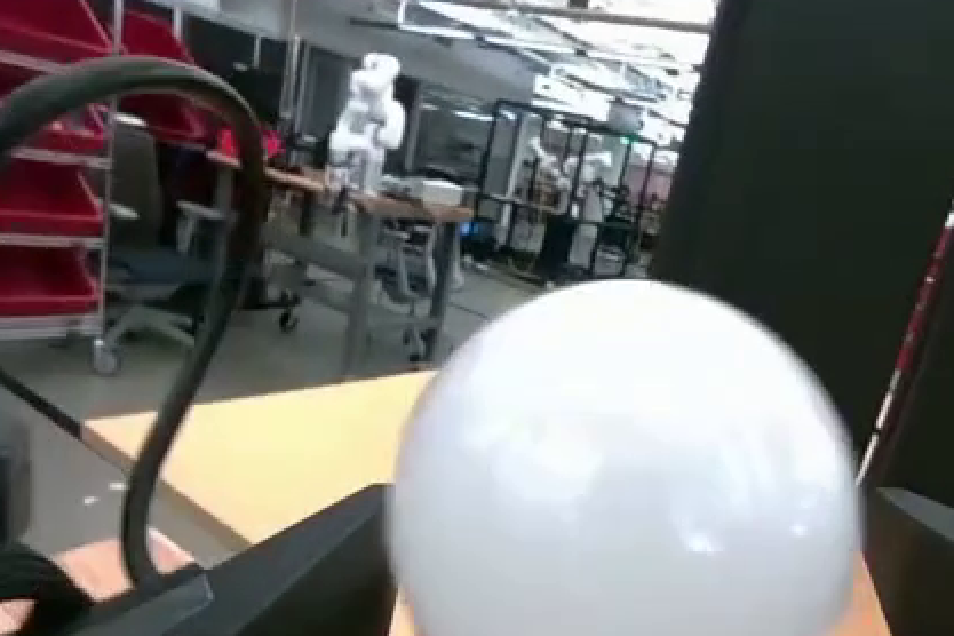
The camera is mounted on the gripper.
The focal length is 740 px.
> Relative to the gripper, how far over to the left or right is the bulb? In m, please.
left by 0.003 meters
